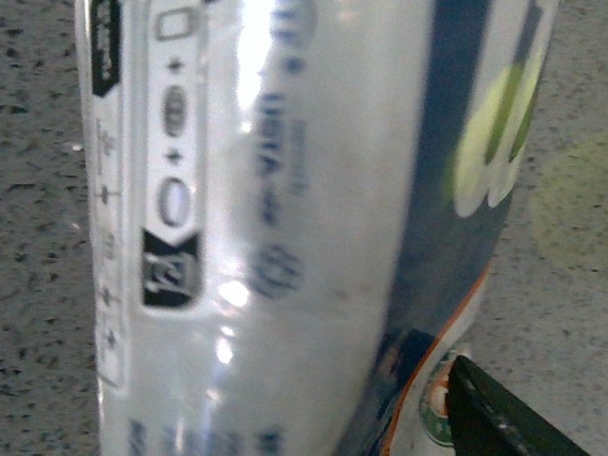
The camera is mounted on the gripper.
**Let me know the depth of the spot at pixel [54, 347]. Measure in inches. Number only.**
3.9

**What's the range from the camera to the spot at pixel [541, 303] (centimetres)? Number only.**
15.0

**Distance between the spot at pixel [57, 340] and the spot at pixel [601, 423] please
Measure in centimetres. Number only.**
17.0

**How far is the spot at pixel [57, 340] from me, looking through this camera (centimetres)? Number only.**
9.8

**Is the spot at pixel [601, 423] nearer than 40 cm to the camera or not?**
Yes.

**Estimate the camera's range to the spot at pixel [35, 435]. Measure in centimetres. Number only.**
9.8

